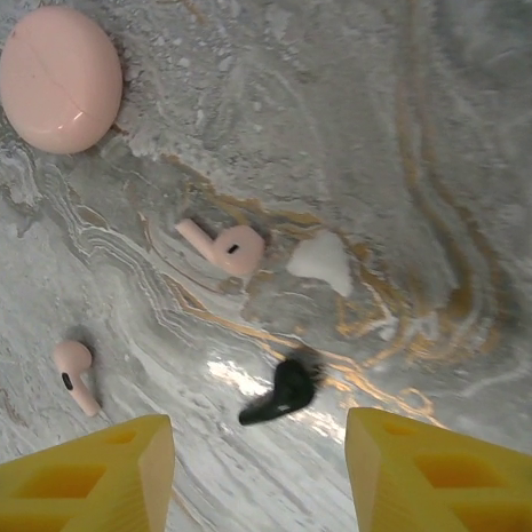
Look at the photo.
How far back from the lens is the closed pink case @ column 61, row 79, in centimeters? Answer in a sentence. The estimated depth of the closed pink case @ column 61, row 79 from the camera is 14.9 cm.
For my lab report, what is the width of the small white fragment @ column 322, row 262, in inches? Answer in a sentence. To fit around the small white fragment @ column 322, row 262, the fingers should spread 0.7 in.
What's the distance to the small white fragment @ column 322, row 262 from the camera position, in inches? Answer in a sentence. Along the camera's viewing axis, the small white fragment @ column 322, row 262 is 5.6 in out.
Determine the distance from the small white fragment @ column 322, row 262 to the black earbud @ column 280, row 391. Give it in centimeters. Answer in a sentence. The Euclidean distance from the small white fragment @ column 322, row 262 to the black earbud @ column 280, row 391 measures 4.3 cm.
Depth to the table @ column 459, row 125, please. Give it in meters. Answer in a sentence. The table @ column 459, row 125 sits 0.121 m from the camera.
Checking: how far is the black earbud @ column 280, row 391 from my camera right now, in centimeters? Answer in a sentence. Relative to the camera, the black earbud @ column 280, row 391 sits at a depth of 14.2 cm.
